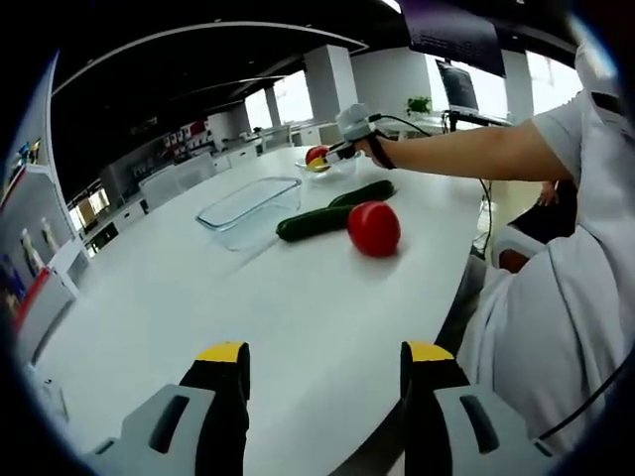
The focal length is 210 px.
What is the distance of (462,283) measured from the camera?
28.7 cm

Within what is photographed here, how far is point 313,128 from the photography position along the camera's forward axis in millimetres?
2933

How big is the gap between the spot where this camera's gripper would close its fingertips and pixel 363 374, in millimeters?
69

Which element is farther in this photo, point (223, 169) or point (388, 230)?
point (223, 169)

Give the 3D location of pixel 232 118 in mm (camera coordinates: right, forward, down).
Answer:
(-3036, 5609, -4063)

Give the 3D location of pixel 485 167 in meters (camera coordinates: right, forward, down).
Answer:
(0.286, 0.273, -0.131)

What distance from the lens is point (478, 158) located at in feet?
0.895

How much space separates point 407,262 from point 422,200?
0.588ft

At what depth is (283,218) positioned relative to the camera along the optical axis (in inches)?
15.41

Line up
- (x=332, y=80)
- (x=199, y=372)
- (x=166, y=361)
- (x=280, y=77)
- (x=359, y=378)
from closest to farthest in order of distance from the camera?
(x=199, y=372)
(x=359, y=378)
(x=166, y=361)
(x=332, y=80)
(x=280, y=77)

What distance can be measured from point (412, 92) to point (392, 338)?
4.945 metres

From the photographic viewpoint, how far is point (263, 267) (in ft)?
0.921

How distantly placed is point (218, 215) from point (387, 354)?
36.1 centimetres

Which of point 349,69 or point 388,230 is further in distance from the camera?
point 349,69

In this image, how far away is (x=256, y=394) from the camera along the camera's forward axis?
136mm

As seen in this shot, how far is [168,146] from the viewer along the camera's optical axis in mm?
4441

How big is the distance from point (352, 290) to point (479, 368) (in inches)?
7.03

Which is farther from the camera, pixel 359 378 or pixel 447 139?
pixel 447 139

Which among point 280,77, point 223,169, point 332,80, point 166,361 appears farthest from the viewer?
point 280,77

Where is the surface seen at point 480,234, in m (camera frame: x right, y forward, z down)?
(1.274, 1.359, -0.053)

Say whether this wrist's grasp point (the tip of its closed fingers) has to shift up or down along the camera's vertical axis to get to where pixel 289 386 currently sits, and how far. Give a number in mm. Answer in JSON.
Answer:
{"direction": "down", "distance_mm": 70}

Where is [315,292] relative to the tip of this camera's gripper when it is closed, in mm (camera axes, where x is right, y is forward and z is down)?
(-8, 104, 6)

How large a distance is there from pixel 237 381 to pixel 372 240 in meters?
0.203

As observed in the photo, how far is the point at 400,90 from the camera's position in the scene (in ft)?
11.542

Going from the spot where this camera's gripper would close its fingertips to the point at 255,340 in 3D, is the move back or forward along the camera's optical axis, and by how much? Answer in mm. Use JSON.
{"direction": "forward", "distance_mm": 61}

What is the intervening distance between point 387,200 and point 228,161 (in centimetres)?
235.4

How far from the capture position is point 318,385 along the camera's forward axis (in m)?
0.140
